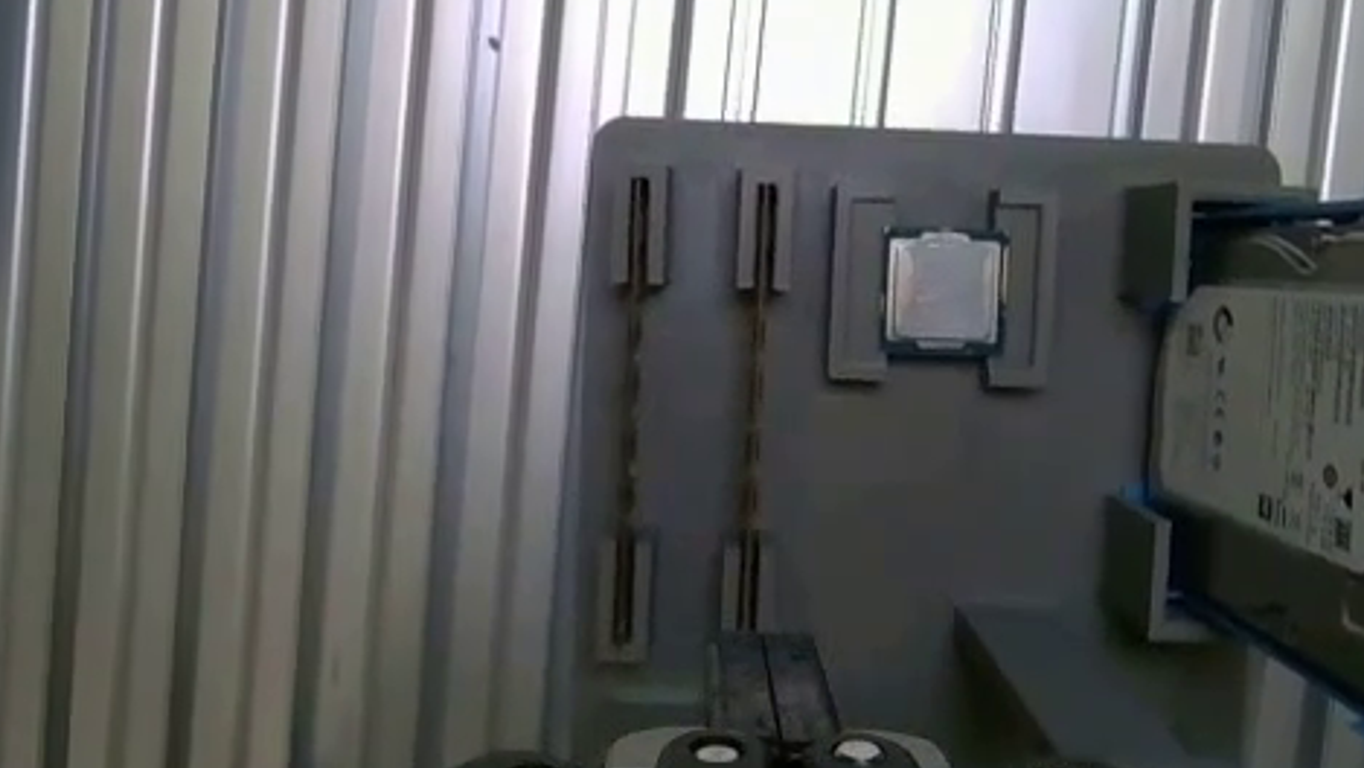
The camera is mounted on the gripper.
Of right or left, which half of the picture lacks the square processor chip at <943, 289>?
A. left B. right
A. left

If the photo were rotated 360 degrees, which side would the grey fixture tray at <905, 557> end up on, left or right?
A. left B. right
B. right

